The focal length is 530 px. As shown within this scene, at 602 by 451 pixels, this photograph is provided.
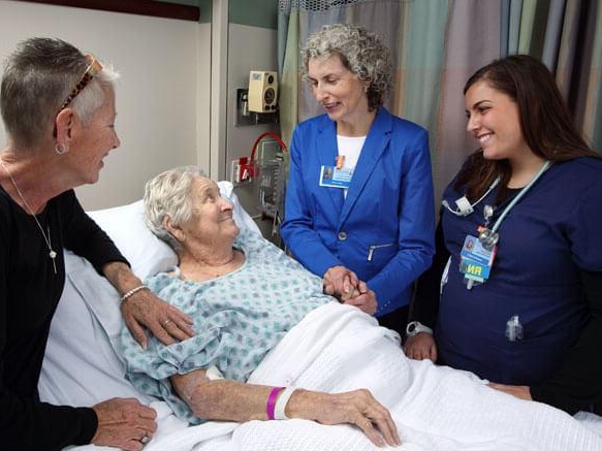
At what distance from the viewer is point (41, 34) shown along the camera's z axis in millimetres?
1864

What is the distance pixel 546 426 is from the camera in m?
1.26

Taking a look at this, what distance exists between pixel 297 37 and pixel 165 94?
71cm

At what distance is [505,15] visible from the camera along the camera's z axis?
2.01 m

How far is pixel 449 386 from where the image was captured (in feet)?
4.67

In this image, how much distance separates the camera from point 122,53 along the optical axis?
214cm

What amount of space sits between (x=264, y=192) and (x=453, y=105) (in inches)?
42.0

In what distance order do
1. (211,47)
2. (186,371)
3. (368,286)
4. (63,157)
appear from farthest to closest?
(211,47), (368,286), (186,371), (63,157)

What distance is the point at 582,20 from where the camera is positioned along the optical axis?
189 cm

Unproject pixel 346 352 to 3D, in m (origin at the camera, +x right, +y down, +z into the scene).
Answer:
(0.12, 0.33, 1.39)

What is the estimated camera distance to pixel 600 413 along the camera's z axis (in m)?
2.03

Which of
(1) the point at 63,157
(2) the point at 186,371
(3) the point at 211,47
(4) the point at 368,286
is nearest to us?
(1) the point at 63,157

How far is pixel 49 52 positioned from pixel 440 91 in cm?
164

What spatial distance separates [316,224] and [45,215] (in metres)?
1.03

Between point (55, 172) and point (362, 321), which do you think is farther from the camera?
point (362, 321)

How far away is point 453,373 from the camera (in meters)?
1.48

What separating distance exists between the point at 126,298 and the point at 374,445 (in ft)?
2.55

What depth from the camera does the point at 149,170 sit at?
2373 mm

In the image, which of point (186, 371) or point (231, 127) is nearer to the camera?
point (186, 371)

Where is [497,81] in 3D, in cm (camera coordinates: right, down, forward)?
(57, -42, 155)

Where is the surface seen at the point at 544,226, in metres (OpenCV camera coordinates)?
(0.67, 0.00, 1.45)

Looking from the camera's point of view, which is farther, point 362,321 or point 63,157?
point 362,321

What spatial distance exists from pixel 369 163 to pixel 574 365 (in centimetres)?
91
